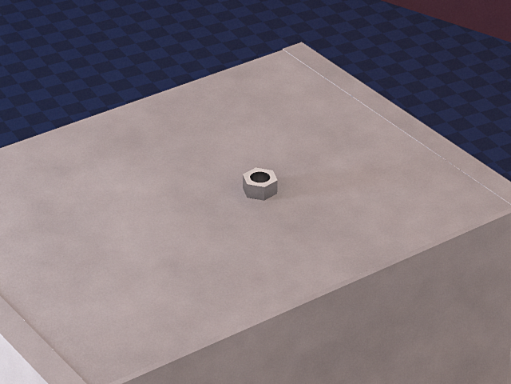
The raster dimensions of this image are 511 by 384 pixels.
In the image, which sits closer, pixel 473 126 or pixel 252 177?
pixel 252 177

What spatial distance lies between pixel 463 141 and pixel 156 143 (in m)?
2.448

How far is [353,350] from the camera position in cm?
105.0

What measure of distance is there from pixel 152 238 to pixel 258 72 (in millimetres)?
207

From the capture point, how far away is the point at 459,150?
1136mm

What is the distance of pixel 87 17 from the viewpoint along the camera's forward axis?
394.5 centimetres

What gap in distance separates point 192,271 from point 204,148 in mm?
132

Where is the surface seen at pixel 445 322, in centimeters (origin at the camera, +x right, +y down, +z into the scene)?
(11.7, 8.0, 109.2)

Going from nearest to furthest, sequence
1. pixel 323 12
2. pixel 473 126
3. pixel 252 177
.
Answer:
pixel 252 177, pixel 473 126, pixel 323 12

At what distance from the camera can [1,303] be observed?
3.272 feet

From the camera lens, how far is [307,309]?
100.6 centimetres

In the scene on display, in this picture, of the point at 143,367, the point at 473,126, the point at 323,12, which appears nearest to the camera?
the point at 143,367

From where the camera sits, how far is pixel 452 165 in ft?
3.684

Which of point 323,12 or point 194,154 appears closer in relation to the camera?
point 194,154

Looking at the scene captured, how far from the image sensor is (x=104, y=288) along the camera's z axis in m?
1.011

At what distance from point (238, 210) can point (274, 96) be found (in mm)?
136

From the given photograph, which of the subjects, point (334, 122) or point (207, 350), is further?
point (334, 122)

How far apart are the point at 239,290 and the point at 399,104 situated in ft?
8.758

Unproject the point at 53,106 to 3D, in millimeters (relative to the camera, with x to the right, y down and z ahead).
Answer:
(-413, -174, 3626)

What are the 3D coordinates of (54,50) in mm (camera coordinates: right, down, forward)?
(-432, -305, 3821)

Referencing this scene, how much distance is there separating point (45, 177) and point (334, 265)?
0.650ft

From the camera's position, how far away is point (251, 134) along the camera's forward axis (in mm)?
1150

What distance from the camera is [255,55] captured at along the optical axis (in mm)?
3813
